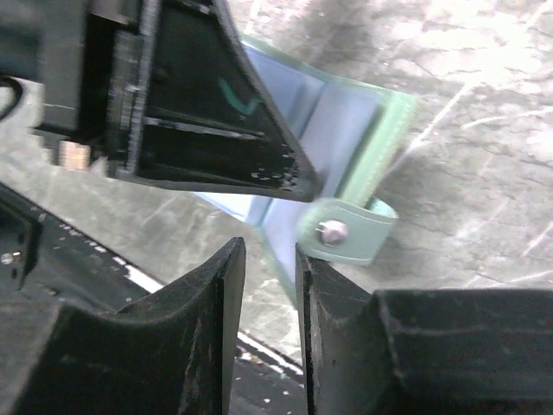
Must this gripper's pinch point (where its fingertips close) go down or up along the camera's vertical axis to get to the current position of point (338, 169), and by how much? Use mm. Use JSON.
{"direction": "up", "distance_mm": 32}

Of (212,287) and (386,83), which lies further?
(386,83)

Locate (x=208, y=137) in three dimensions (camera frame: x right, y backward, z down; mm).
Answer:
(-28, -130, -26)

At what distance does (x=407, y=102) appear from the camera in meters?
0.128

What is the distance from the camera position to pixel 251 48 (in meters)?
0.206

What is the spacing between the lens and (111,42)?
0.103 meters

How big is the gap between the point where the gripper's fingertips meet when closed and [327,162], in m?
0.044

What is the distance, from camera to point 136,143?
0.114 meters

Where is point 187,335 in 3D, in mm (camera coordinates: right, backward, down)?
(-17, -61, 23)

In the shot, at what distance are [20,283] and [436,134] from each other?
1.168 ft

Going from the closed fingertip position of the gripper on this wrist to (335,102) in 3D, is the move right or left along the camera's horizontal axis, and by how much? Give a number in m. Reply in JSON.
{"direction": "right", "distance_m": 0.030}

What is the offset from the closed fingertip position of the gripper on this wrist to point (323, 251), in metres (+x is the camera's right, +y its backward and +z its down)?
(0.019, 0.013, 0.002)

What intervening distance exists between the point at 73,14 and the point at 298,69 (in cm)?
12.9

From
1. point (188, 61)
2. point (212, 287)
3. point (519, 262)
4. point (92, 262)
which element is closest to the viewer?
point (212, 287)

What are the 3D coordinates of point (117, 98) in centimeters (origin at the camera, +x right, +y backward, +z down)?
(-5.1, -10.5, -3.3)

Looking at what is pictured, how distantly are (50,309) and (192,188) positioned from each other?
0.104 metres

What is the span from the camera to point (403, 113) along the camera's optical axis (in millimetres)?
128

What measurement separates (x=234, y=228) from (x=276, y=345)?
8.2 centimetres

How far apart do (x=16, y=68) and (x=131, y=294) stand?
196 millimetres

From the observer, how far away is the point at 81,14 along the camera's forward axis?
90mm

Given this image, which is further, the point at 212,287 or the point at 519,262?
the point at 519,262

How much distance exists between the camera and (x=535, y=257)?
6.58 inches

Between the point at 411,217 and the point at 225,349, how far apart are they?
5.10 inches

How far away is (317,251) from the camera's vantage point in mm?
136

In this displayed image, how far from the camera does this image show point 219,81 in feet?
0.397

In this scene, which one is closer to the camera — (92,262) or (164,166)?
(164,166)

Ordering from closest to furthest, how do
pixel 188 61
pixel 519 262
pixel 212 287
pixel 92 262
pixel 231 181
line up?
pixel 212 287 < pixel 188 61 < pixel 231 181 < pixel 519 262 < pixel 92 262
